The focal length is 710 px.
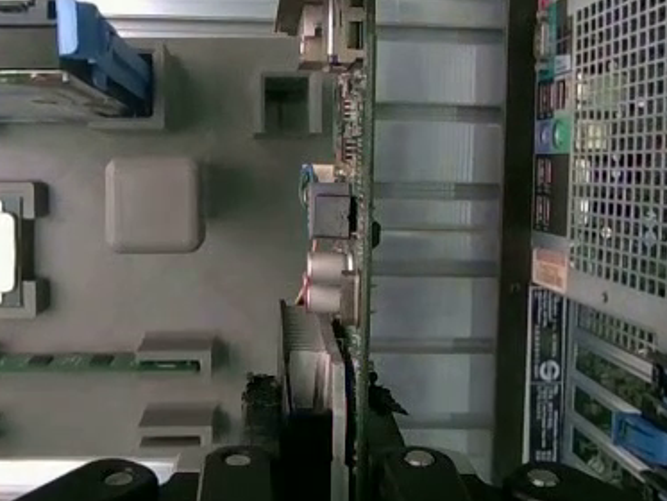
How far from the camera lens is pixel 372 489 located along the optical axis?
0.12 metres

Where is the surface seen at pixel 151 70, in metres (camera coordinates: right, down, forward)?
(-0.081, -0.080, 0.302)

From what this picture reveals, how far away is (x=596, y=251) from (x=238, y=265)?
16.5 cm

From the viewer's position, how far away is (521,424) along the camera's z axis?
0.37 m

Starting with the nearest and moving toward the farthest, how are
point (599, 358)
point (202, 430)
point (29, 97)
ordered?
point (29, 97) < point (599, 358) < point (202, 430)

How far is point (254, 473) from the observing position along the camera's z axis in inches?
4.07

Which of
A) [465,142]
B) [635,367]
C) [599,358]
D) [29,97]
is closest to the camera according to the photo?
[29,97]

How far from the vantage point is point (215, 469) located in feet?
0.34

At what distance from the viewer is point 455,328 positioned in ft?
1.22

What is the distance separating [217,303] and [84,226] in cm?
7.6

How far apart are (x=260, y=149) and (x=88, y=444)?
0.558ft

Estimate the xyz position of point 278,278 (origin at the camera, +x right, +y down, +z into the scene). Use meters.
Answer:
(-0.028, 0.014, 0.356)

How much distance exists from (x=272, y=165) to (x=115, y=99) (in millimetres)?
113

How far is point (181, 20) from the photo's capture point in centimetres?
34.1

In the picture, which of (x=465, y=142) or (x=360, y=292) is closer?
(x=360, y=292)

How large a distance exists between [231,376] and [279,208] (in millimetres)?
88

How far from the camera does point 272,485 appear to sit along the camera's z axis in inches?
4.00

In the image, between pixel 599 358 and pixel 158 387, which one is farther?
pixel 158 387

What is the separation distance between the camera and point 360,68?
0.14m

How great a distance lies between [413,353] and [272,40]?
6.88 inches

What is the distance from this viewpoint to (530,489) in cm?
10.4

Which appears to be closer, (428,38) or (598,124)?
(598,124)

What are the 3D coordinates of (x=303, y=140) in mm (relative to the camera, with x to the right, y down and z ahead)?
(-15, -55, 350)
